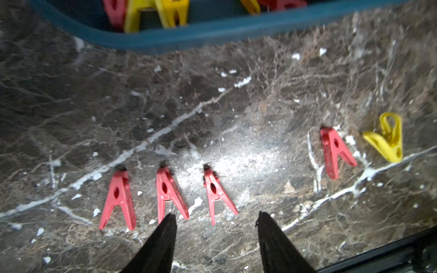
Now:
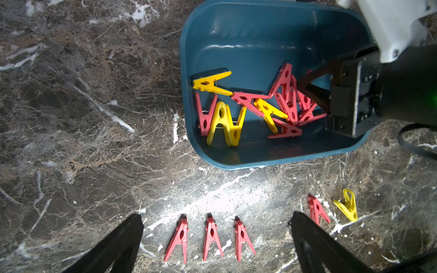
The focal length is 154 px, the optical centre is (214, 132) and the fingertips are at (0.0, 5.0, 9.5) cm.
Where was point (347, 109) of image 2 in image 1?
out of view
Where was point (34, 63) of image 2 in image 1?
out of view
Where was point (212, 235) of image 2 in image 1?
[165, 192]
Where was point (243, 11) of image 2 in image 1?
out of view
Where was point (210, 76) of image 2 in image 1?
out of view
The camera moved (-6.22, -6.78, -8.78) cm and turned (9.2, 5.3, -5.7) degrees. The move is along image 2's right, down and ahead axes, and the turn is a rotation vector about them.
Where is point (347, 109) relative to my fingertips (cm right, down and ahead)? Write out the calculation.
In image 1: out of view, so can't triangulate
Depth ≈ 13.7 cm
Right of the camera ≈ 11.9 cm
Down from the camera ≈ -1.9 cm
Offset = (right, down, depth) - fingertips = (11.9, -1.9, 13.7) - (0.0, 5.0, 9.5) = (11.9, -6.9, 4.2) cm
Is that point where the fingertips would close? no
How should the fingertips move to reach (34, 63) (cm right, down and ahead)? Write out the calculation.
In image 1: out of view, so can't triangulate
Depth ≈ 17.7 cm
Right of the camera ≈ -20.9 cm
Down from the camera ≈ -7.5 cm
Offset = (right, down, depth) - fingertips = (-20.9, -7.5, 17.7) - (0.0, 5.0, 9.5) = (-20.9, -12.5, 8.2) cm
Is that point where the fingertips would close? no
